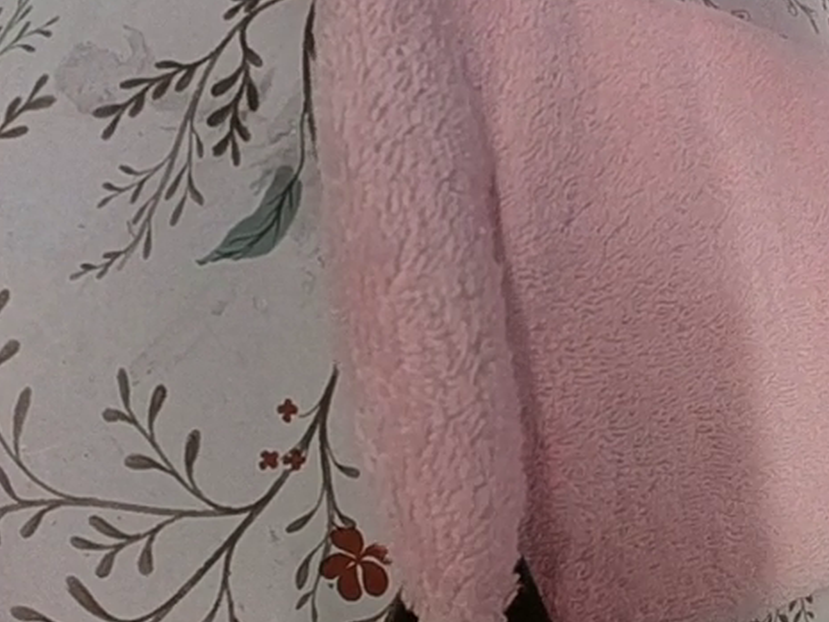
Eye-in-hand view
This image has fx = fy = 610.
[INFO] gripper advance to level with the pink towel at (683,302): 0.05 metres
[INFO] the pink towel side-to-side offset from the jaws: right by 0.05 metres
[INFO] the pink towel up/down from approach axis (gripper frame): up by 0.02 metres
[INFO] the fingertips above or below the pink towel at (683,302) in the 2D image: below
